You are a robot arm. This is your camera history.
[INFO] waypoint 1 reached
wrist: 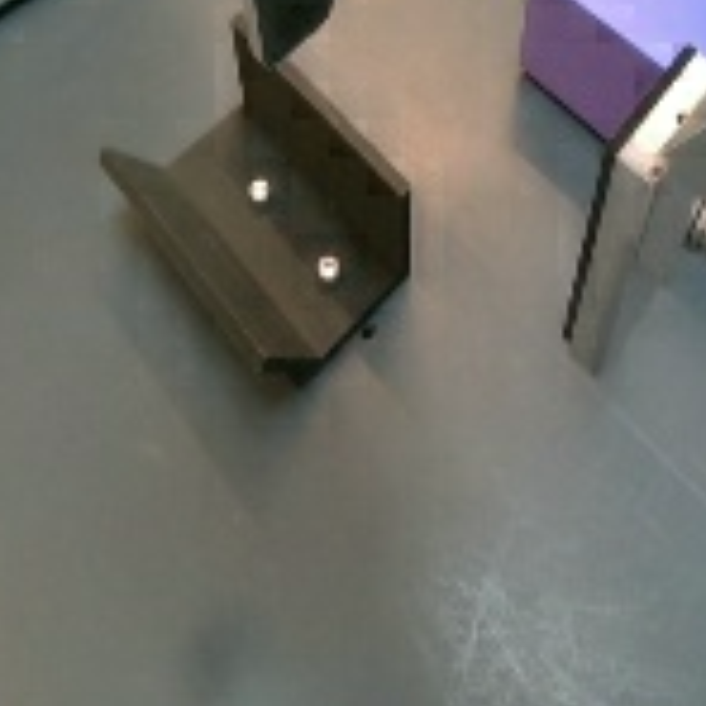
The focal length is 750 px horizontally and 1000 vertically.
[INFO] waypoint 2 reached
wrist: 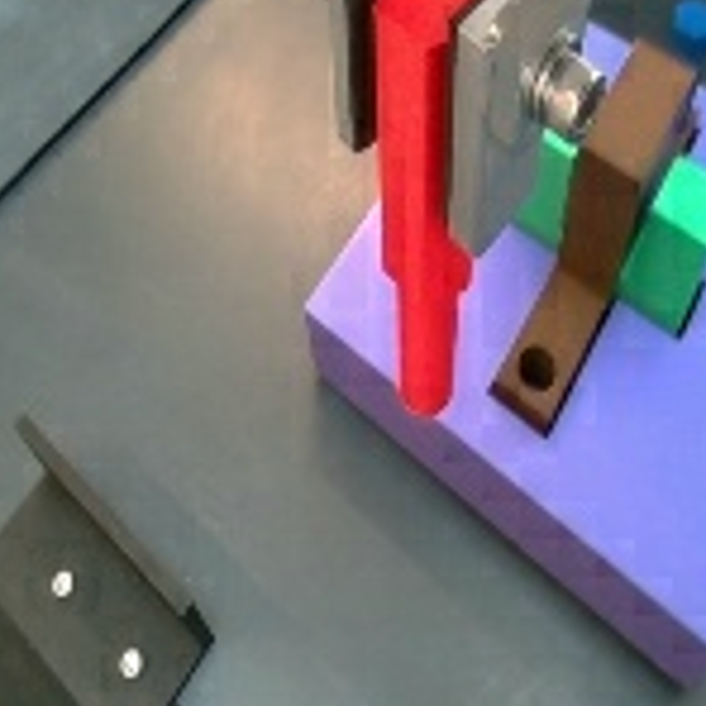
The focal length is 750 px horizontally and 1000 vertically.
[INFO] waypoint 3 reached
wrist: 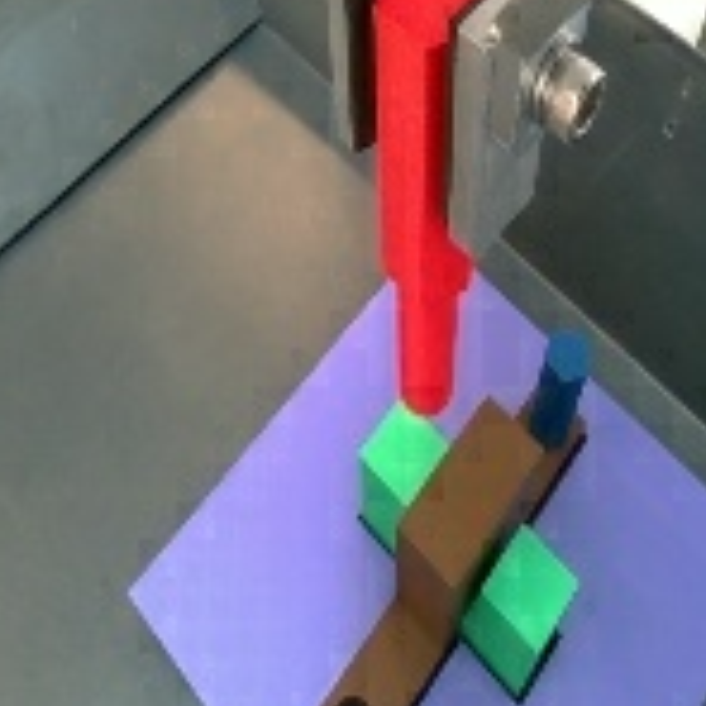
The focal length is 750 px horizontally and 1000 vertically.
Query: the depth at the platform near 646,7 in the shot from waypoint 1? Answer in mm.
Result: about 344 millimeters
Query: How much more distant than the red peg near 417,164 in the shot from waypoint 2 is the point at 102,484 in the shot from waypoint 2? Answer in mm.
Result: about 280 millimeters
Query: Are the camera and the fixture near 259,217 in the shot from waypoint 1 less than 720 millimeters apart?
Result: yes
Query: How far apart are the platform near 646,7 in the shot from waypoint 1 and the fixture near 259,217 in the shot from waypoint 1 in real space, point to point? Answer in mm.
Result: about 201 millimeters
